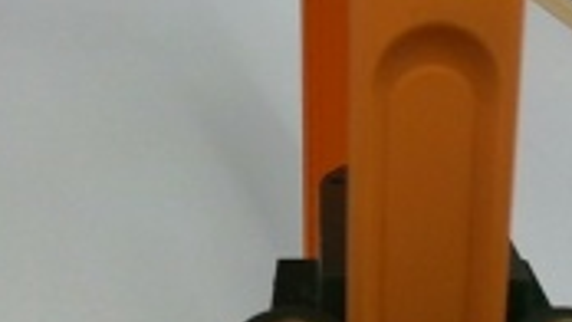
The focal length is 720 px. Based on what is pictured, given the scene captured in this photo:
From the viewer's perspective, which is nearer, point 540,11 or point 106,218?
point 106,218

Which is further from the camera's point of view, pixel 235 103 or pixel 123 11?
pixel 123 11

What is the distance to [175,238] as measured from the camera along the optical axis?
0.257m

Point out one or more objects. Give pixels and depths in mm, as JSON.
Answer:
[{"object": "case", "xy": [435, 116], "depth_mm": 56}]

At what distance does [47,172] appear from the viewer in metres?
0.270

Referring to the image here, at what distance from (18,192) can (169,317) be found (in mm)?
75

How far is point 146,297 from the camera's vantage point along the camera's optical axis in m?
0.233

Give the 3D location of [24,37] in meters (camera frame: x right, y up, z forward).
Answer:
(-0.119, 0.056, 0.336)

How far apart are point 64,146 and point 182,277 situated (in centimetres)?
8.0

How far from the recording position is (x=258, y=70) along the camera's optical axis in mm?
357

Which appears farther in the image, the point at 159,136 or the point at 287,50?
the point at 287,50

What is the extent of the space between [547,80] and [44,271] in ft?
1.014

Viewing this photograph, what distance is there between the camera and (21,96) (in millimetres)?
303

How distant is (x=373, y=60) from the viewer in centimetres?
5.5

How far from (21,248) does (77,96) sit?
0.091 meters

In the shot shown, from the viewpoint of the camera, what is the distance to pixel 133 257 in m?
0.245

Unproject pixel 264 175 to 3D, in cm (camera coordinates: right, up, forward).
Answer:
(-0.8, -0.6, 29.5)

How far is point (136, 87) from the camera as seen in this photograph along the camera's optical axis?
0.324 meters
